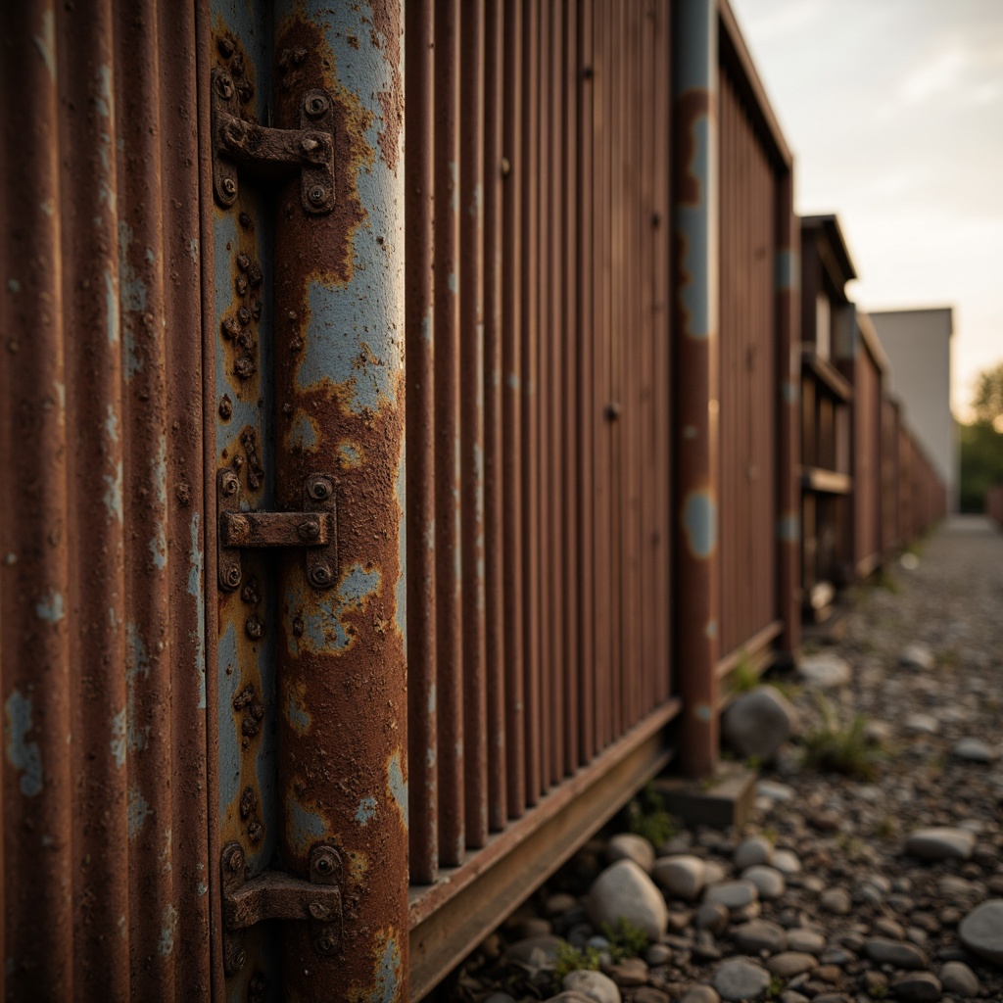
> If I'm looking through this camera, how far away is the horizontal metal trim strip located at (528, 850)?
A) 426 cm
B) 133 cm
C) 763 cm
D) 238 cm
D)
